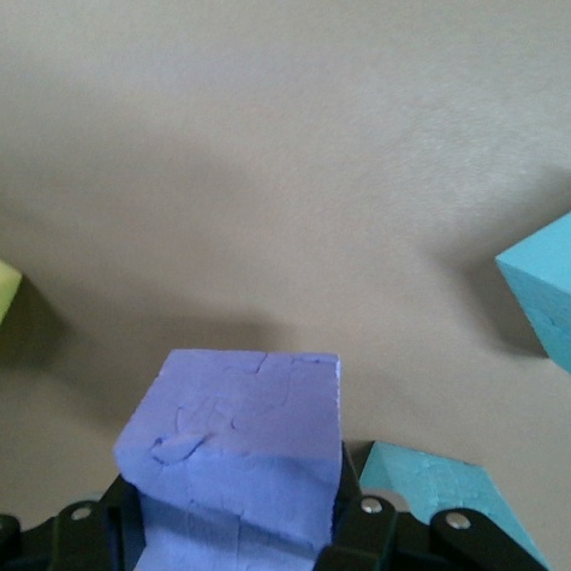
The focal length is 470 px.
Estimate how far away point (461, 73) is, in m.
0.181
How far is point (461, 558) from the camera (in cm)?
9.5
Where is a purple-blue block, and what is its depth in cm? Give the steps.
Location: (231, 433)
Edge pixels: (130, 421), (340, 454)
Size in the image = sqrt((340 - 130)^2 + (454 - 421)^2) = 213 px
Actual size ≈ 5.8 cm
Depth = focal length * actual size / size in the image = 470 * 5.8 / 213 = 12.8 cm
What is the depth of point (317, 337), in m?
0.212
